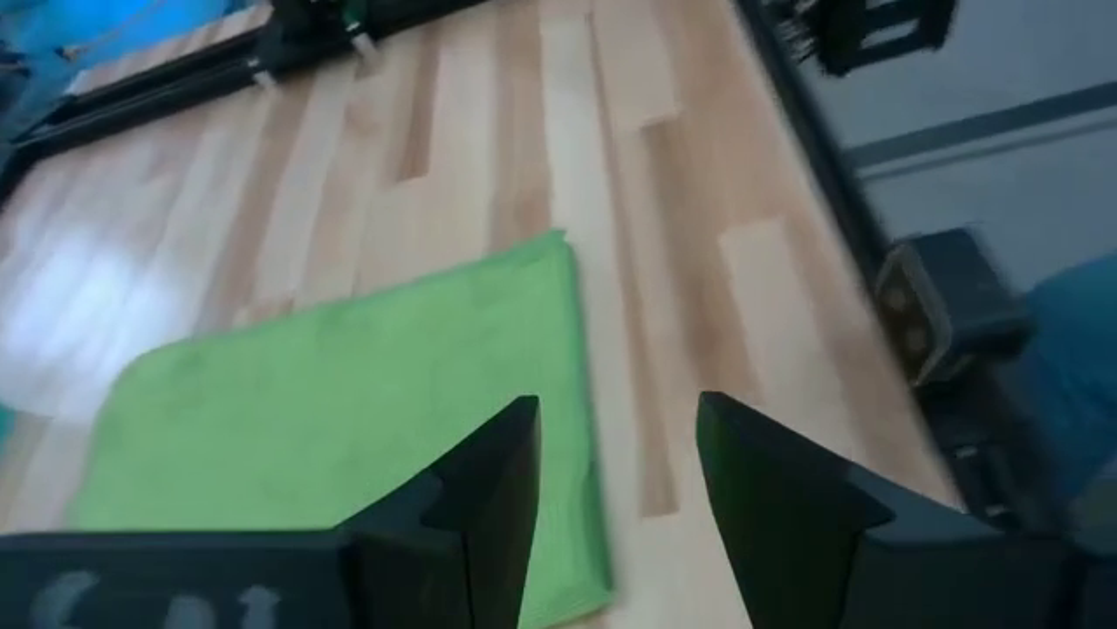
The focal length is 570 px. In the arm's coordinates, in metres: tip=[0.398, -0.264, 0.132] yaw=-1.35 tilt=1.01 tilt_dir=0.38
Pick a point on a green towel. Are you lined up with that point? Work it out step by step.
Green towel: pixel (349, 435)
Spot straight below the gripper: (678, 571)
Gap right in the image: about -0.157 m
Gap up in the image: about 0.074 m
Image right, in the arm's axes = (cos(yaw), sin(yaw)) = (cos(-1.35), sin(-1.35)) = (0.219, -0.976)
Image up, in the arm's axes = (-sin(yaw), cos(yaw)) = (0.976, 0.219)
Move = gap right * image right + gap up * image up = -0.157 * (0.219, -0.976) + 0.074 * (0.976, 0.219) = (0.038, 0.169) m
Target = tip + move = (0.398, -0.264) + (0.038, 0.169) = (0.436, -0.095) m
Distance to move = sqrt(0.038^2 + 0.169^2) = 0.173 m
Lined up (within 0.02 m)? 0.173 >= 0.02, so no
